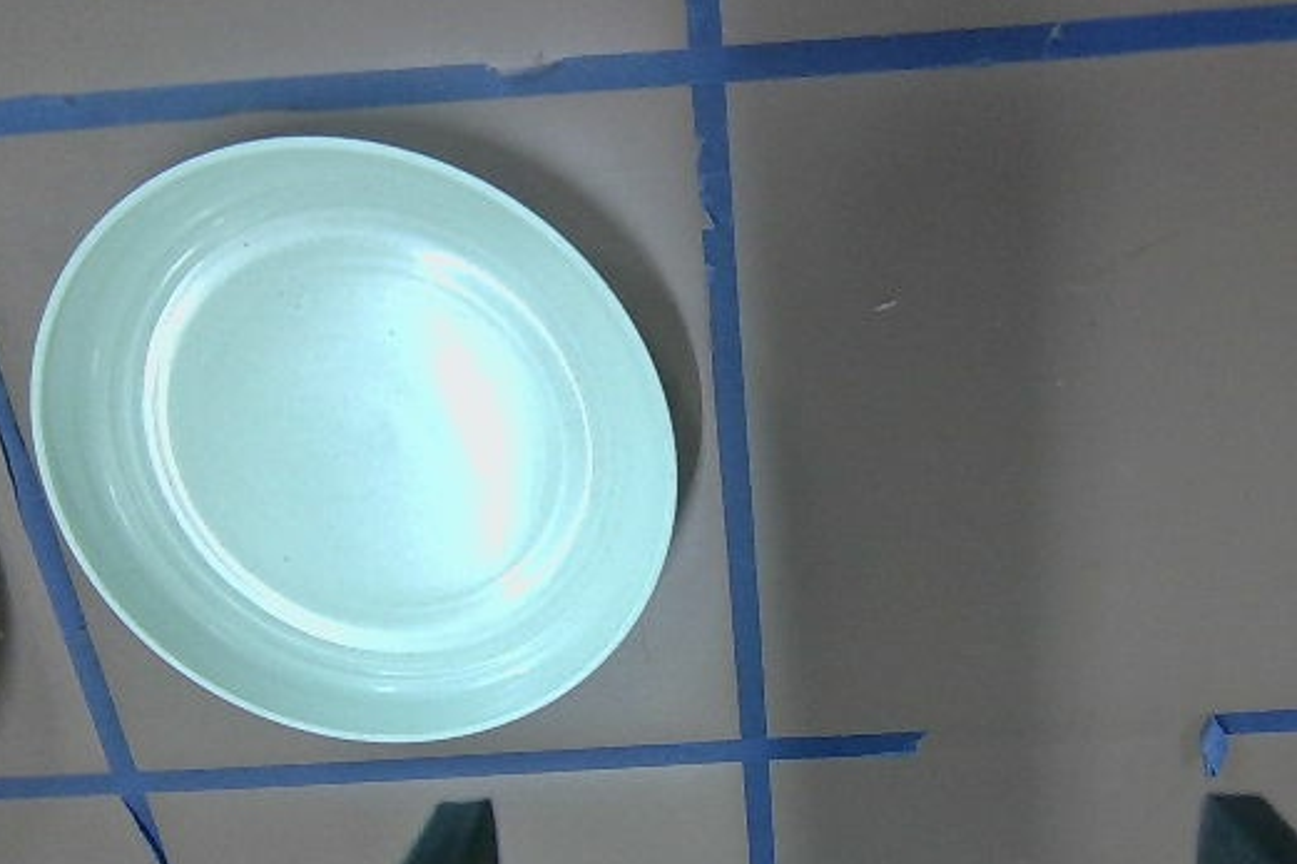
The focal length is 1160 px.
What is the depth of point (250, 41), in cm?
33.2
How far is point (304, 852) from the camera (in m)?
0.453
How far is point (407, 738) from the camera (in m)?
0.397
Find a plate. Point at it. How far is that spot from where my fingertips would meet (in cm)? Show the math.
Where the fingertips would meet: pixel (844, 824), depth ≈ 15.9 cm
Plate: pixel (357, 446), depth ≈ 37.7 cm
Ahead = object depth - fingertip depth = 37.7 - 15.9 = 21.8 cm
Right of the fingertips ≈ -14.2 cm
Down from the fingertips ≈ -6.9 cm
Straight-line distance = sqrt(ahead^2 + right^2 + down^2) = sqrt(21.8^2 + (-14.2)^2 + (-6.9)^2) = 26.9 cm
